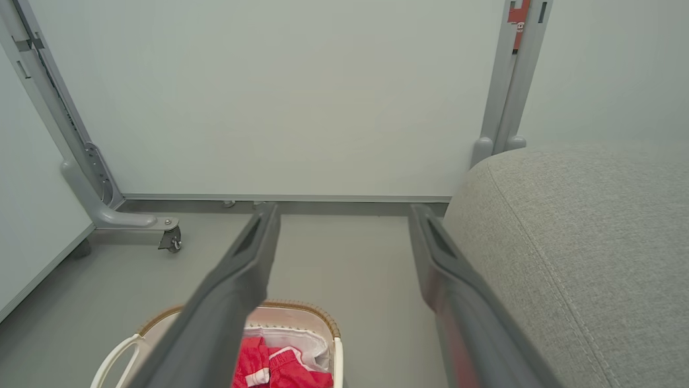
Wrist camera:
**Question:** How far does the basket located at <338, 372> lie from the point of view of this shot? Measure in millimetres.
**Answer:** 378

**Question:** Range to point <630, 125>? Measure in millimetres.
**Answer:** 679

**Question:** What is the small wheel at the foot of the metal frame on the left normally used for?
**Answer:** It lets the frame be rolled across the floor.

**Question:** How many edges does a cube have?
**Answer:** 12 edges

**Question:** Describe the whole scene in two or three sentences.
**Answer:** Two dark gripper fingers reach into view above a grey floor, with a light-coloured basket holding red and white fabric below them. A rounded piece upholstered in grey fabric is on the right. Large white panels on grey metal frames stand behind and to the left.

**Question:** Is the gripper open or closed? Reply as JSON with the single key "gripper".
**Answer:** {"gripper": "open"}

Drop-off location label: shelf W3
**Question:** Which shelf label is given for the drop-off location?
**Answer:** Shelf W3

